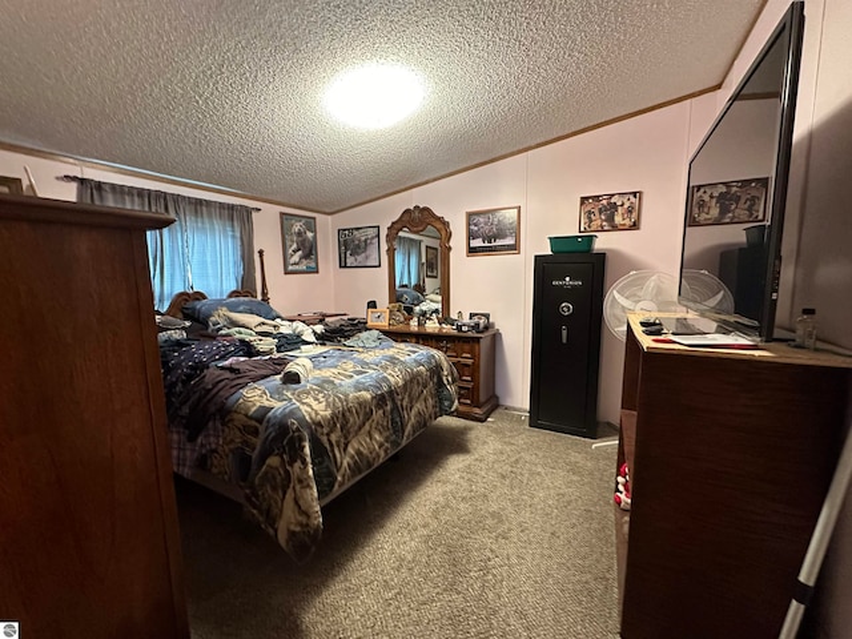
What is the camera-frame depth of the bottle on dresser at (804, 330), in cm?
107.2
